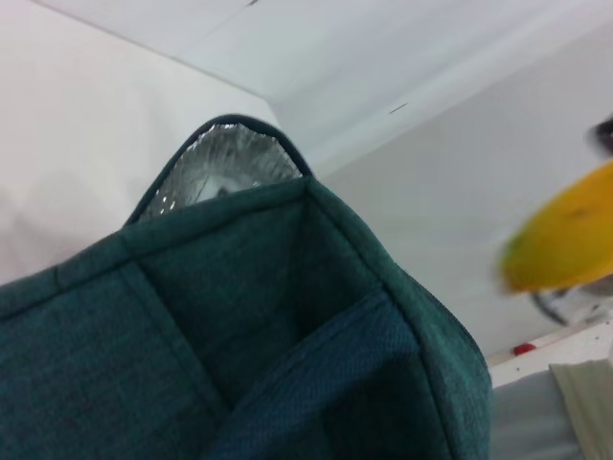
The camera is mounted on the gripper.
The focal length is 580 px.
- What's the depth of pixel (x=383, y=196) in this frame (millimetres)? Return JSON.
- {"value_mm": 1649}
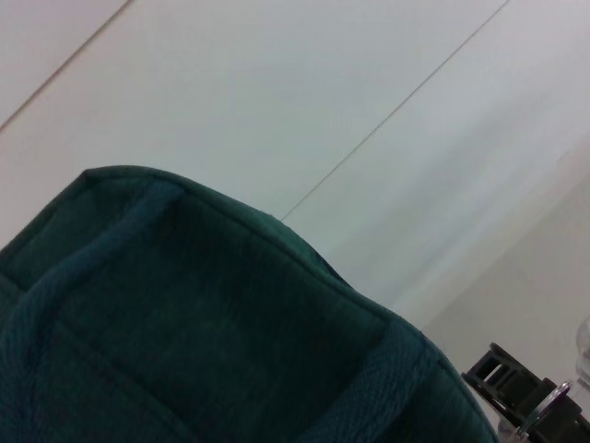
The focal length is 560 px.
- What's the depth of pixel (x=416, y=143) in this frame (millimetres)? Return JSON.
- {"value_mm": 806}
